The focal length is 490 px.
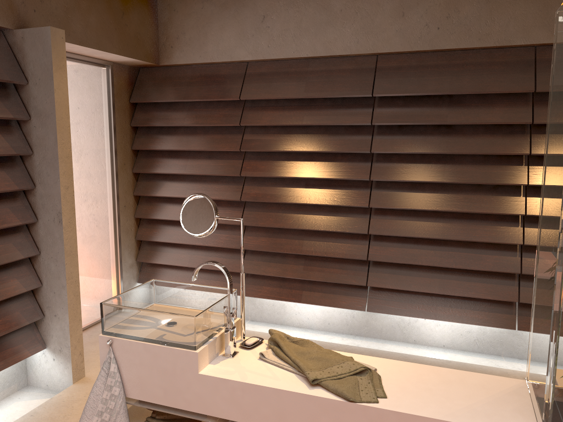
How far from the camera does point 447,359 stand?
3335mm

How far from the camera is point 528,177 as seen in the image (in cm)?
313

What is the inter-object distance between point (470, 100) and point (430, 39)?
47 centimetres

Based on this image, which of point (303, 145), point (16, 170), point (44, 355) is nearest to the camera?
point (16, 170)

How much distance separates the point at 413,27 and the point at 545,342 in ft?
7.98

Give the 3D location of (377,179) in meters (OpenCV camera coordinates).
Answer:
(0.66, -0.21, 3.35)

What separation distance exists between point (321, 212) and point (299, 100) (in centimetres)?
83

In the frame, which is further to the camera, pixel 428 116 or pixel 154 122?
pixel 154 122

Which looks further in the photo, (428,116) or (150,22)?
(150,22)

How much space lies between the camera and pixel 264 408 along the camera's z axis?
1.63m

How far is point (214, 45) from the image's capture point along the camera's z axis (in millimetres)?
3707

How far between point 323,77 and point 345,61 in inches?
7.6

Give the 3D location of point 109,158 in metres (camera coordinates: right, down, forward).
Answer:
(-1.34, -0.41, 3.82)

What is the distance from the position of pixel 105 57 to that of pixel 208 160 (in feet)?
3.43

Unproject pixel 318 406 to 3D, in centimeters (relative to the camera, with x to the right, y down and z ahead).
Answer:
(12, 63, 156)

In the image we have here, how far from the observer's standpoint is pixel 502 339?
337cm

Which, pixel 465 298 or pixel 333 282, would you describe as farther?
pixel 333 282

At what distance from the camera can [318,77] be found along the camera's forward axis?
3465 millimetres

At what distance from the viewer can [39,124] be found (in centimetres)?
266

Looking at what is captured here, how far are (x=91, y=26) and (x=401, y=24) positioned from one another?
2027 mm

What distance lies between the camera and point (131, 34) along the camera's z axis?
355 centimetres

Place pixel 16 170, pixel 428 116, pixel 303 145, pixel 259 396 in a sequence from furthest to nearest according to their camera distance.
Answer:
pixel 303 145
pixel 428 116
pixel 16 170
pixel 259 396

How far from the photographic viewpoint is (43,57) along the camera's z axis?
8.51ft
